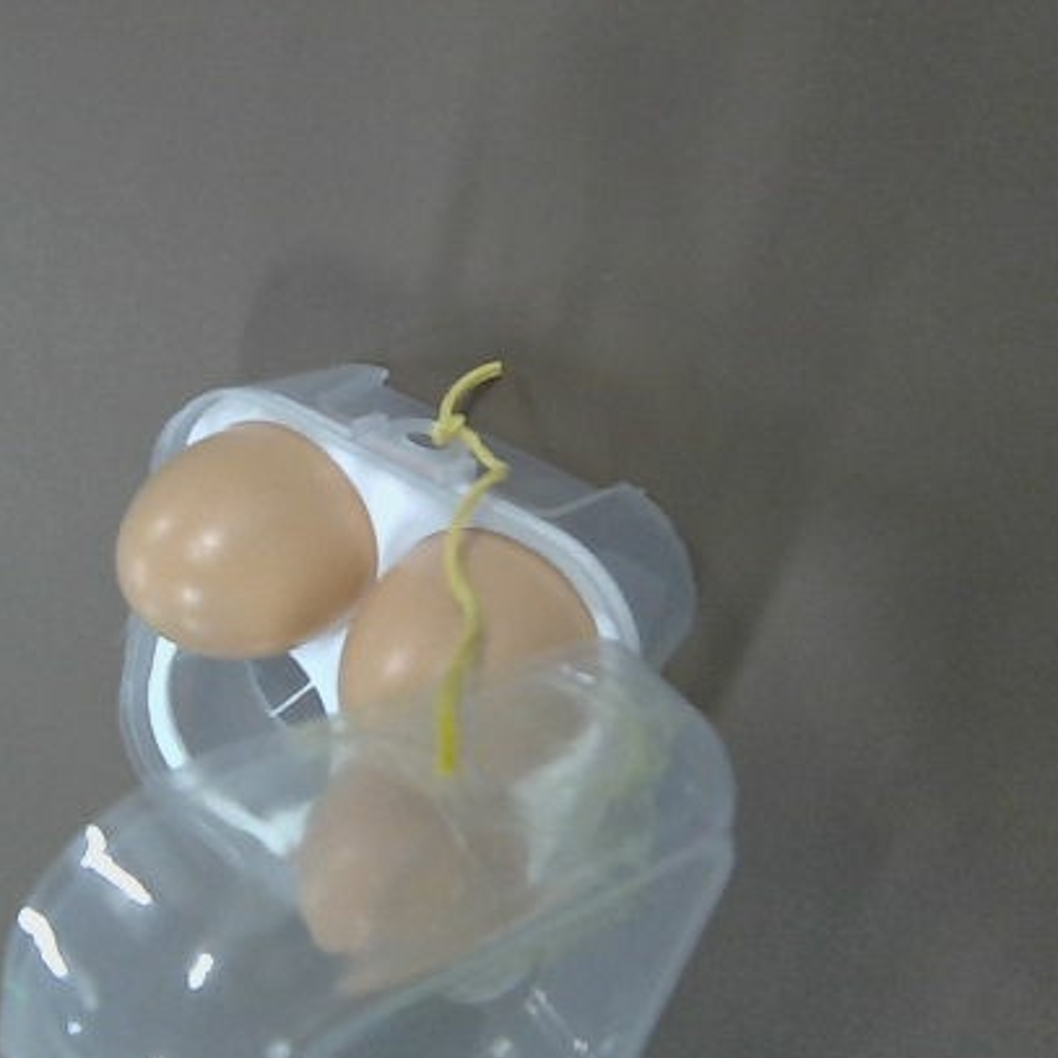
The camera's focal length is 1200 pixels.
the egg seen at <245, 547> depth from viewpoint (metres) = 0.202
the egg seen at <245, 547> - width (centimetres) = 4.2
